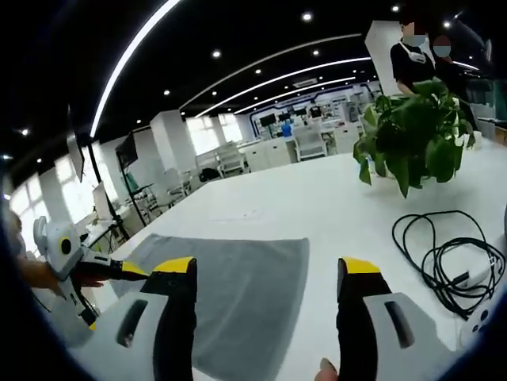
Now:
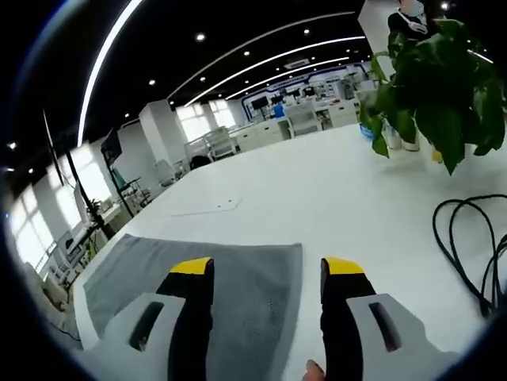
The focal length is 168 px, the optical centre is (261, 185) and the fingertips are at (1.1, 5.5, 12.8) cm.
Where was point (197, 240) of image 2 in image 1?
[229, 238]
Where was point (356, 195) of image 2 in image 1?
[345, 211]
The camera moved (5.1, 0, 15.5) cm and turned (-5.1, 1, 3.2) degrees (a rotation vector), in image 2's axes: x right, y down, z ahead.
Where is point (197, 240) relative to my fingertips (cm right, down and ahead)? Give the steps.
Match in image 1: (229, 238)
Lens distortion: too large to triangulate
Estimated depth ≈ 33.9 cm
Right of the camera ≈ -14.3 cm
Down from the camera ≈ 12.2 cm
From the fingertips = (right, down, depth) - fingertips = (-14.3, 12.2, 33.9) - (1.1, 5.5, 12.8) = (-15.4, 6.7, 21.1) cm
Would closing now pinch that exact spot? no
